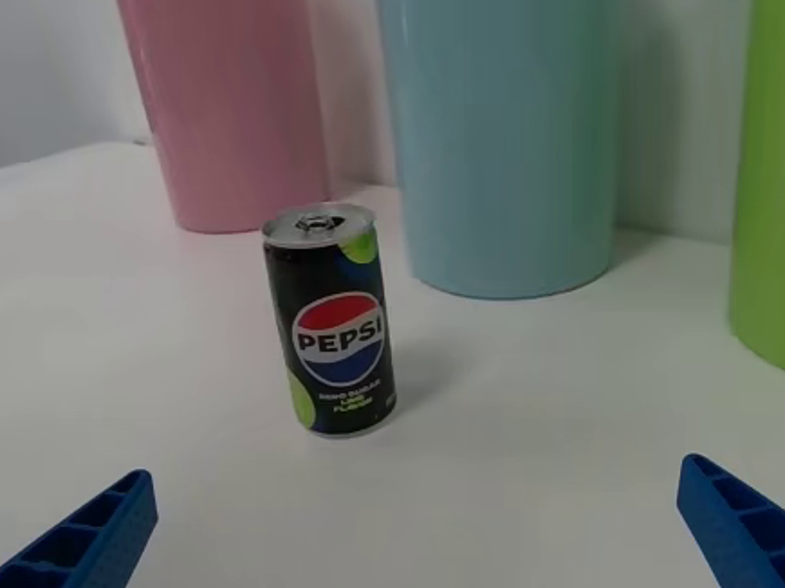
> Would the pink bin at pixel (226,71) survive a crop that discards the right half of the image?
yes
> Which way should the camera turn, left or right, for the pink bin at pixel (226,71) to still be visible after whatever is at the centre of the current view has left the frame?
left
